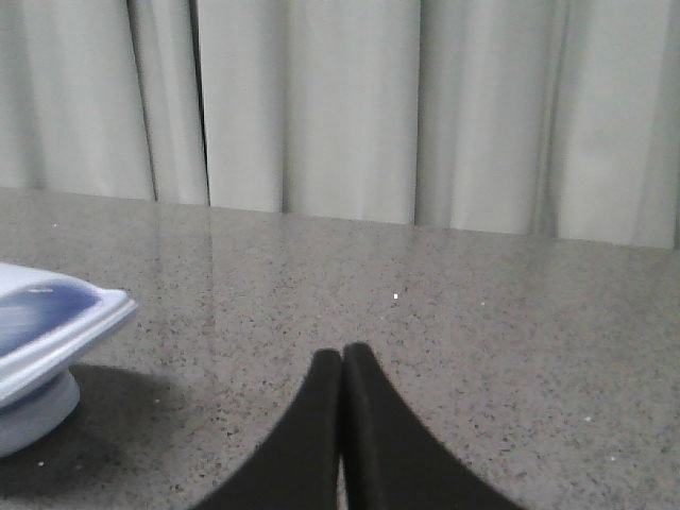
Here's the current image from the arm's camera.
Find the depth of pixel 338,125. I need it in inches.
About 24.5 inches from the camera.
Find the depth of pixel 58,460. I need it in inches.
About 10.1 inches from the camera.
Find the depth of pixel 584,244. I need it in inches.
About 22.9 inches from the camera.
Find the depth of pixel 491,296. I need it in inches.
About 17.7 inches from the camera.
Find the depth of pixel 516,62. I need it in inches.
About 22.0 inches from the camera.
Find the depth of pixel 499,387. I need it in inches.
About 12.9 inches from the camera.
